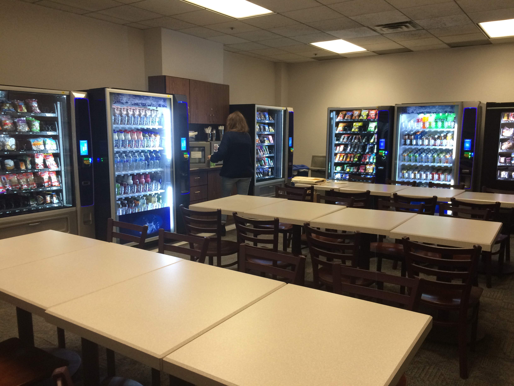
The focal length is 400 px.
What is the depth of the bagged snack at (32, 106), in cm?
417.6
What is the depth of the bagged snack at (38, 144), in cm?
428.1
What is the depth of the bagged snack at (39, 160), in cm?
430.9
